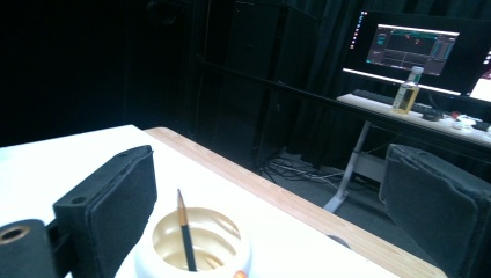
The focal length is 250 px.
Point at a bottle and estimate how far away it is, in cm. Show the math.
Location: (408, 90)
Edge pixels: (400, 86), (417, 93)
Apparent size = sqrt((417 - 400)^2 + (93 - 86)^2) = 18 px
True size: about 7.5 cm
Distance = focal length * true size / apparent size = 250 * 7.5 / 18 = 104.2 cm
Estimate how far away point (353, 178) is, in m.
2.063
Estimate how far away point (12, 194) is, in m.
0.359
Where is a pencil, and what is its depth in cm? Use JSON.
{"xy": [188, 240], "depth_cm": 22.1}
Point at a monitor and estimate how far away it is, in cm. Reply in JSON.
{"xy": [400, 41], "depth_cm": 133.4}
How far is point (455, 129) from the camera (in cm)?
102.5
